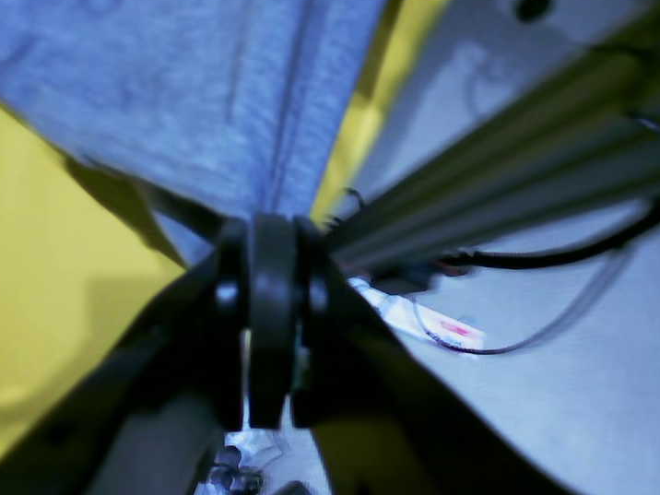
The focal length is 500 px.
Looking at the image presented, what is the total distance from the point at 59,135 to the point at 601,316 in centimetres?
123.3

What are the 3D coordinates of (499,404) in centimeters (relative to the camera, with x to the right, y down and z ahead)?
(36.0, 34.1, 112.6)

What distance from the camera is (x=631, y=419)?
1193mm

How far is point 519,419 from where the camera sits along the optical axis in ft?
3.725

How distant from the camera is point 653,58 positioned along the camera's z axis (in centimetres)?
22.3

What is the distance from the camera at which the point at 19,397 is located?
218 mm

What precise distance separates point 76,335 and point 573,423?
46.90 inches

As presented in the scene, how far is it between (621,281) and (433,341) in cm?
46.4

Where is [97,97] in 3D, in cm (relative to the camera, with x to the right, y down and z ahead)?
(-11.3, -7.3, 23.5)

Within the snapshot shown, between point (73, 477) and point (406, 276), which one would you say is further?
point (406, 276)

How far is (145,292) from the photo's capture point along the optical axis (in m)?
0.240

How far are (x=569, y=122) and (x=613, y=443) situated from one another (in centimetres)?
115.8

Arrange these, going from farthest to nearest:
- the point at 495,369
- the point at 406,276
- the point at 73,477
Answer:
the point at 495,369 > the point at 406,276 > the point at 73,477

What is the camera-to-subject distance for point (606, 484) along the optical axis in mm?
1157

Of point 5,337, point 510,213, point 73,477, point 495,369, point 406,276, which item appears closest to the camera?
point 73,477

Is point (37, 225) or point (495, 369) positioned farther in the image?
point (495, 369)

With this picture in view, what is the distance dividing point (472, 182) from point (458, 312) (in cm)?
82.3

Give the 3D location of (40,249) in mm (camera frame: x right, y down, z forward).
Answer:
(-143, 1, 230)

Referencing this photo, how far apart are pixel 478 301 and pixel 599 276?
29.7 centimetres

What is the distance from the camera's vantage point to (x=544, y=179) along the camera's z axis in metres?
0.285

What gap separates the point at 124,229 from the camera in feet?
0.789

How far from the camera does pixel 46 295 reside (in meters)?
0.228

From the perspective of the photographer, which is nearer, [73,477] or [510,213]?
[73,477]
